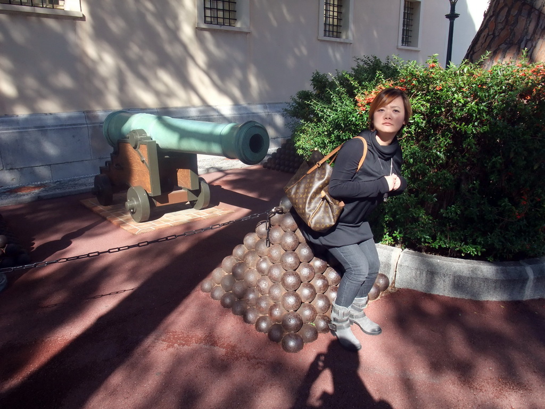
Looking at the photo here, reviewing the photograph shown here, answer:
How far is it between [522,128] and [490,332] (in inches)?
65.0

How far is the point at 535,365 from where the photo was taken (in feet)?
9.81

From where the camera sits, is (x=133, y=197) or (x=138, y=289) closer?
(x=138, y=289)

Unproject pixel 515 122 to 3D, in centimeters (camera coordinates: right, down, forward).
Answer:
(204, -69, 367)

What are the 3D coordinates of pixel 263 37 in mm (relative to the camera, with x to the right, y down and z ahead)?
(-236, -4501, 11758)

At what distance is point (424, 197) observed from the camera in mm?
4004

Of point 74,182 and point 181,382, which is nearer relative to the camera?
point 181,382

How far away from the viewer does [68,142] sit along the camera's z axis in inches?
332

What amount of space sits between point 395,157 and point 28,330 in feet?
10.1

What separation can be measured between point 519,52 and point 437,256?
2.90 metres

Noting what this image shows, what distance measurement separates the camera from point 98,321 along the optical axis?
139 inches

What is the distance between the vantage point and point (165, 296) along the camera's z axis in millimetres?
3947

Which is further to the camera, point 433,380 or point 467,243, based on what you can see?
point 467,243

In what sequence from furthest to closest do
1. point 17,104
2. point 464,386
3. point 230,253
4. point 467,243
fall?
point 17,104 > point 230,253 > point 467,243 > point 464,386

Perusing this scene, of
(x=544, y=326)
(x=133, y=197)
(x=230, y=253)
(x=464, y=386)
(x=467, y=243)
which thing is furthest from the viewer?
(x=133, y=197)

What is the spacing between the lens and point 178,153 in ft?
19.9

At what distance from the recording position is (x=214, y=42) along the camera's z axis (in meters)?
10.7

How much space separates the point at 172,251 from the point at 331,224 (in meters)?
2.68

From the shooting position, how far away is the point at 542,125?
11.6 feet

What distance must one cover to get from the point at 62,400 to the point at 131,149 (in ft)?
12.8

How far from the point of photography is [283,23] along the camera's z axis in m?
12.2

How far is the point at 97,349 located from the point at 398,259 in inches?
102

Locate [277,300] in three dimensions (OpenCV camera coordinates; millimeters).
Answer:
(39, 732, 3350)
